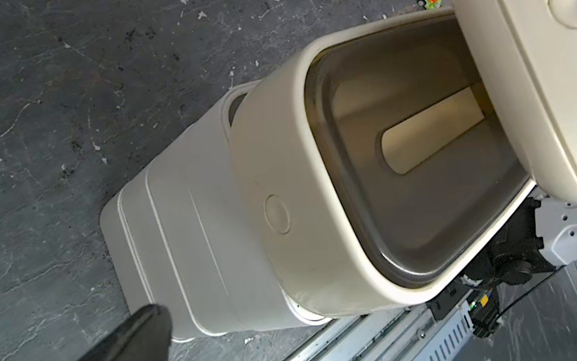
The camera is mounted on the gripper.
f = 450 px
Q1. Relative to the camera, is the spot at pixel column 178, row 118 nearer than the rounded cream box at column 277, row 192? (Y/N)
A1. N

Q2. How much distance lies between the rounded cream box at column 277, row 192 and the spot at pixel column 178, row 118, point to point? (Unit: inches) Number only.
A2. 12.3

Q3. Need the closer of the spot at pixel column 64, row 264 and the spot at pixel column 300, row 157 to the camera.
A3. spot at pixel column 300, row 157

Q4. Which has the larger depth value, the spot at pixel column 317, row 225 or the spot at pixel column 223, row 290?
A4. spot at pixel column 223, row 290

Q5. Give the depth of the spot at pixel column 259, row 110 relative to the camera. (Unit: inches) Number only.
A5. 7.9

